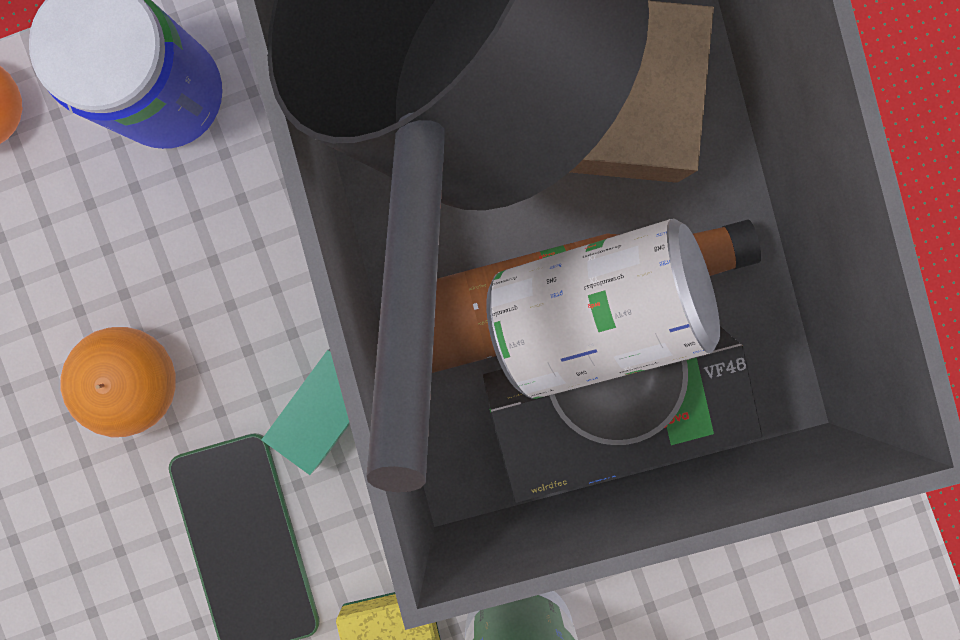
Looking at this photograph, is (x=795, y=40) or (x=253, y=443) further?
(x=253, y=443)

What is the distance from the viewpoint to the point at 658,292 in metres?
0.595

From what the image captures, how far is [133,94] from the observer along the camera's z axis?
0.664 m

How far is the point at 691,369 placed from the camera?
717mm

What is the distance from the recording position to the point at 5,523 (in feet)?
2.695

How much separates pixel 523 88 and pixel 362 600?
0.431 m

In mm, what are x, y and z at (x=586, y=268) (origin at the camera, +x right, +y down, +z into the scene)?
(56, -27, 616)

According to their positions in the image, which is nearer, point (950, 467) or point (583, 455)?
point (950, 467)

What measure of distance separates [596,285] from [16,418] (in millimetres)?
446

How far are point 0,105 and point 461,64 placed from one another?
1.085ft

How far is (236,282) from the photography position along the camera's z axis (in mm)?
818

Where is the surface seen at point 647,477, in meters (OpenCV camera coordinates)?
(0.113, 0.106, 0.792)

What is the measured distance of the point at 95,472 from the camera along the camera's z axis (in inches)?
32.31

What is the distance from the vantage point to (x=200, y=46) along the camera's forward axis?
77.9cm

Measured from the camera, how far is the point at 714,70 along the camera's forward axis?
81.2 centimetres

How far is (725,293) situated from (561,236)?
120 mm

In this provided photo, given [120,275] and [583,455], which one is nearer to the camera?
[583,455]

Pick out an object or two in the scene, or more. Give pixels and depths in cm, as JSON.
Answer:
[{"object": "phone", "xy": [244, 541], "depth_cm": 81.3}, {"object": "jar", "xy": [126, 69], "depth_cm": 66.2}]
